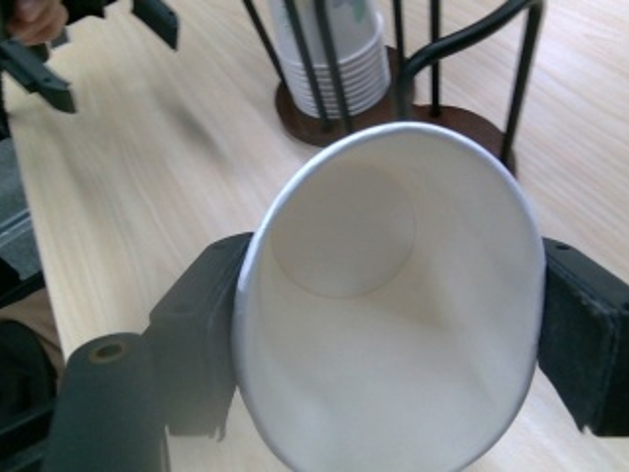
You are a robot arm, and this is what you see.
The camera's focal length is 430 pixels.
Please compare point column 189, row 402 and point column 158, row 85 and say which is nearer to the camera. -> Point column 189, row 402
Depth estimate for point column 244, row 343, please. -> Roughly 7.8 centimeters
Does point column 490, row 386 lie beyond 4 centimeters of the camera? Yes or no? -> Yes
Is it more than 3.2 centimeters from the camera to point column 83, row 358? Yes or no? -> Yes
